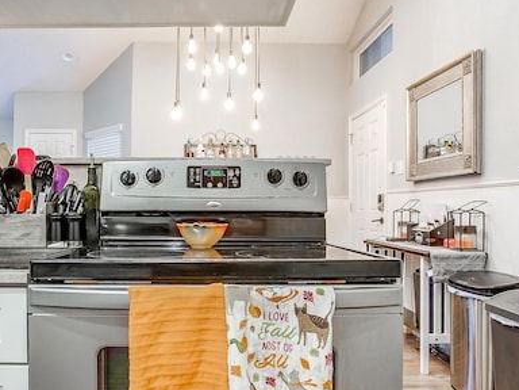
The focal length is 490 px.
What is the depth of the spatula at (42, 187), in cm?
172.2
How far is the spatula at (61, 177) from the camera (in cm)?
178.7
